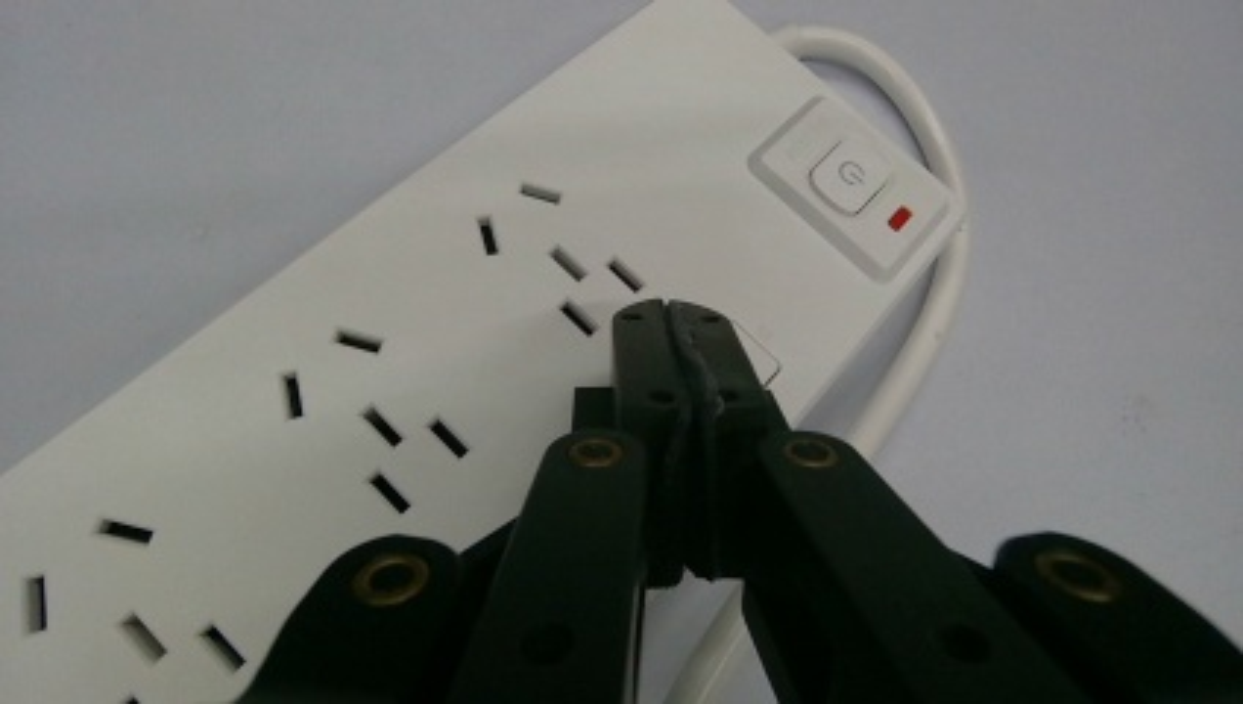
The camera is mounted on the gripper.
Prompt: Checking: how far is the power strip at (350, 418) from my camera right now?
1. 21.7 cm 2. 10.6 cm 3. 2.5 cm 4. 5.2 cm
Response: 2

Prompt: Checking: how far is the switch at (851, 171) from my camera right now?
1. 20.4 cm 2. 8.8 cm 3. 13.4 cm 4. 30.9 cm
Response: 3

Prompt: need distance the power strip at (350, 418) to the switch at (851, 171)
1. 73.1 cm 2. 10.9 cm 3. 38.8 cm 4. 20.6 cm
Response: 2

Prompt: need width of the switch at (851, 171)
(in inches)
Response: 0.5 in.

